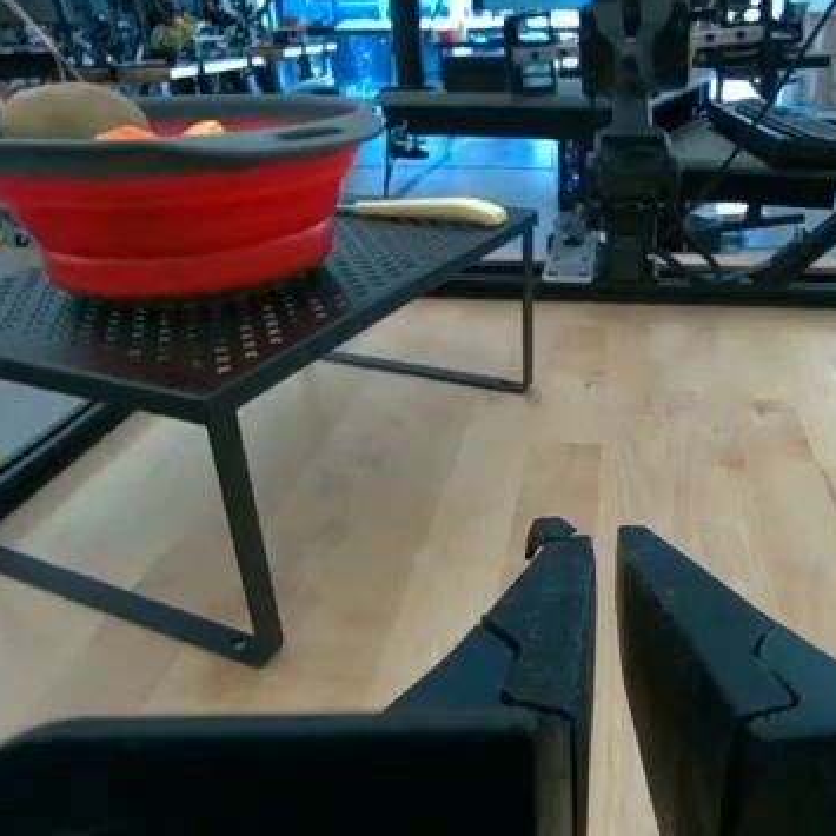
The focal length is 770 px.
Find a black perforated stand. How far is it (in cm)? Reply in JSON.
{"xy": [180, 361], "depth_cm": 30.9}
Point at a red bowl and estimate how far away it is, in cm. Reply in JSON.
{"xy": [170, 215], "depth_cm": 31.6}
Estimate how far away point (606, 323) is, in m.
0.723
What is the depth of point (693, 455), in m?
0.507
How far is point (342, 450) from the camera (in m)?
0.515
